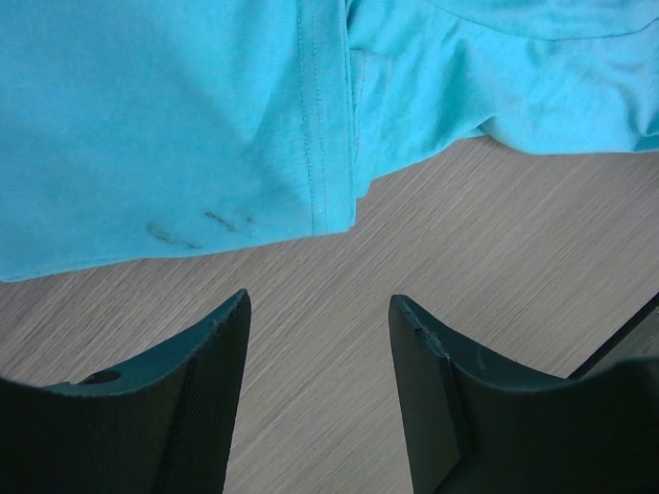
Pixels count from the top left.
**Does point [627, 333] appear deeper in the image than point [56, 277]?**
yes

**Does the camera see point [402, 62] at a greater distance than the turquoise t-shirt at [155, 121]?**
yes

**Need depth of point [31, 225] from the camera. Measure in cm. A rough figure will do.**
17

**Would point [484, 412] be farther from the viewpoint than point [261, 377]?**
no

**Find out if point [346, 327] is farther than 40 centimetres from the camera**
no

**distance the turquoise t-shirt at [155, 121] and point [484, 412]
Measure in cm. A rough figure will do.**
16

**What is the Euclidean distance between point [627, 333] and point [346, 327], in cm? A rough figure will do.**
31

